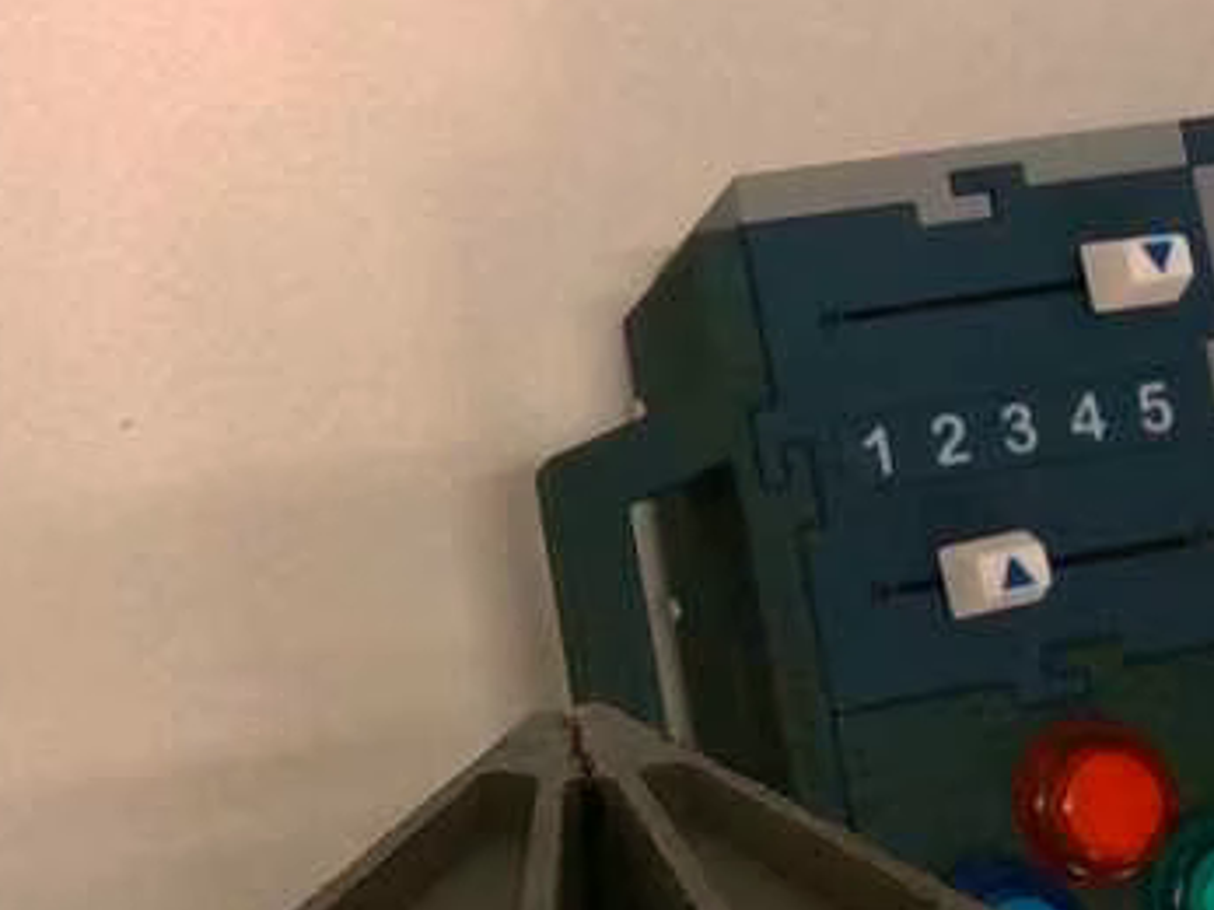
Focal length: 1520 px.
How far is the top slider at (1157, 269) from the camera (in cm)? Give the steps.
Physical size ≈ 2.1 cm
Edge pixels: (1084, 280), (1198, 264)
Size in the image = √((1198 - 1084)² + (280 - 264)²) = 115 px
Distance from the camera = focal length × physical size / size in the image = 1520 × 2.1 / 115 = 27.8 cm
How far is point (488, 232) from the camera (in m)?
0.39
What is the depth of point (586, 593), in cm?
29.3
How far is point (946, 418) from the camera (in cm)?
30.4
